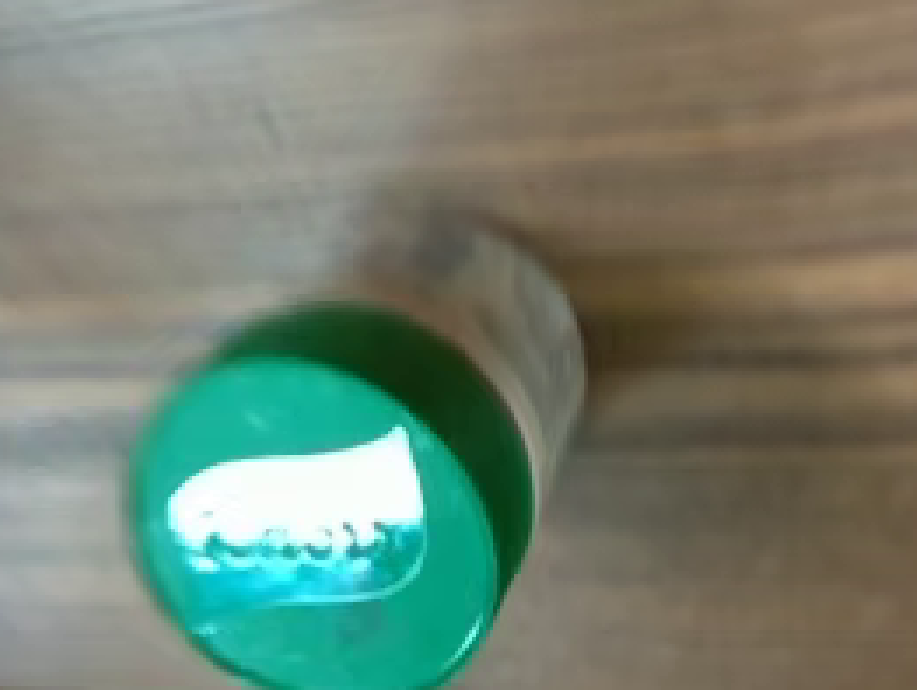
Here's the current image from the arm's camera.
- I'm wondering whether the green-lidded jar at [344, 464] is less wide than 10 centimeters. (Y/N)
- Y
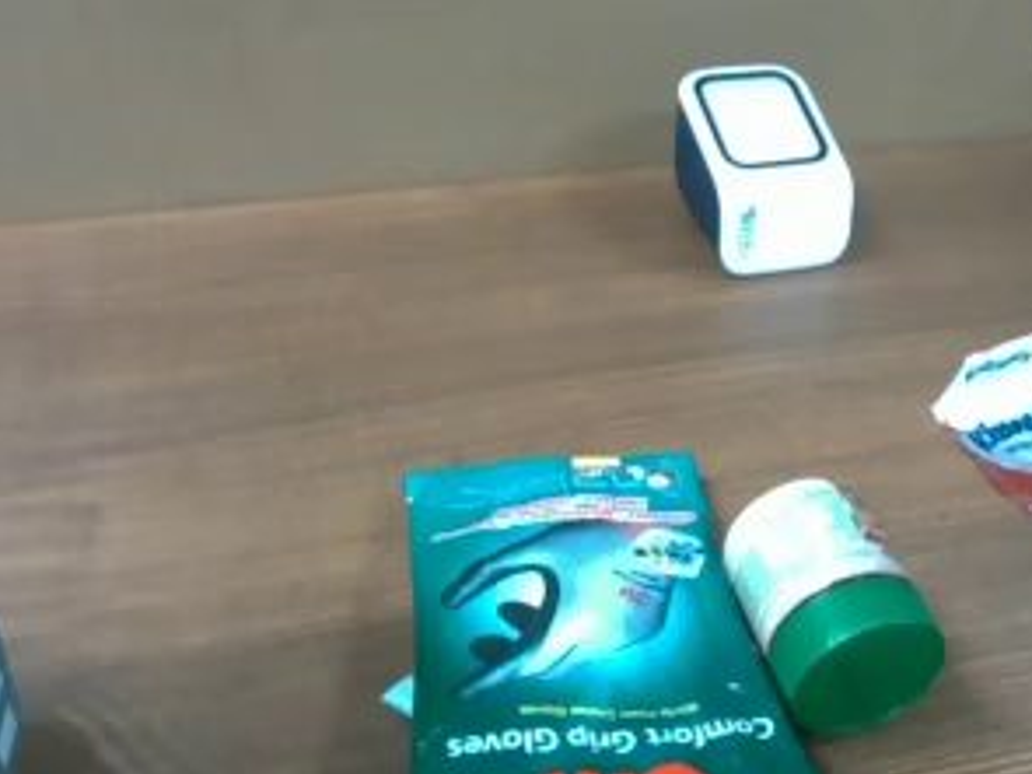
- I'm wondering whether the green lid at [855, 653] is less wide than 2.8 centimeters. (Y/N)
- N
